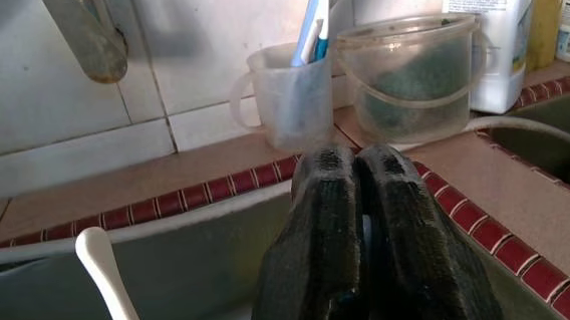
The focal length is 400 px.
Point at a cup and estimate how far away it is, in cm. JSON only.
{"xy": [293, 96], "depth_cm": 32.0}
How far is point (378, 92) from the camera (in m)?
0.310
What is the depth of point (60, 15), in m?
0.234
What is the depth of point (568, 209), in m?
0.260
